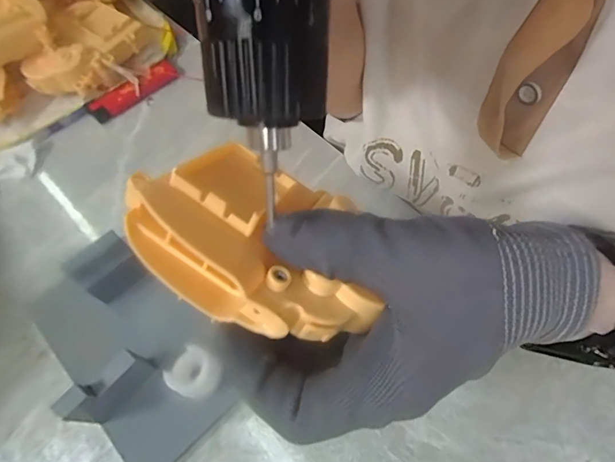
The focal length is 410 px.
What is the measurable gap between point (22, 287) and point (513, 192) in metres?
0.316

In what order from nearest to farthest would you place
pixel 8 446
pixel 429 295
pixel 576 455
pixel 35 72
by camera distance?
pixel 429 295, pixel 576 455, pixel 8 446, pixel 35 72

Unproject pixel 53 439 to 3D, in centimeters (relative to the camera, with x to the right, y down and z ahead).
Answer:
(-14.2, 11.8, 26.1)

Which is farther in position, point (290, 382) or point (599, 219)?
point (599, 219)

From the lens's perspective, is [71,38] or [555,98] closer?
[555,98]

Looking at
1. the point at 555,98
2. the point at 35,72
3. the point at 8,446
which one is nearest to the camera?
the point at 555,98

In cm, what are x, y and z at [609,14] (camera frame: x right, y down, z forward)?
(10.9, -7.9, 13.3)

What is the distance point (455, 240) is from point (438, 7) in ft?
0.390

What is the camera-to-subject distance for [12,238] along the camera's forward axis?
320 millimetres

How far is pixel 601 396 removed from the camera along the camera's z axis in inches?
9.72

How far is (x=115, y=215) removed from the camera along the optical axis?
32.6 centimetres

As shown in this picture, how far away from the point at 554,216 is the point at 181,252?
170 mm

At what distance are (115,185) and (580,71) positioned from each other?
1.031 ft

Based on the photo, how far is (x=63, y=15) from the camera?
0.369 metres

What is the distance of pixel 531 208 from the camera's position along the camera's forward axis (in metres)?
0.200

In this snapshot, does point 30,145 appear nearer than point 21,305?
No

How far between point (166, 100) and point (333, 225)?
29.1cm

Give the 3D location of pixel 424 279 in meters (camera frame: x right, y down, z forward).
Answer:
(0.038, 0.015, 0.130)

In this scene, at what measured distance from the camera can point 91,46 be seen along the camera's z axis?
0.346 metres

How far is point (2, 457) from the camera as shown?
0.259 metres

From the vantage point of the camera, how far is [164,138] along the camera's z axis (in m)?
0.354

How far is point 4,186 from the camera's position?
33.6cm

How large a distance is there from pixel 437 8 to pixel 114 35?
0.289m
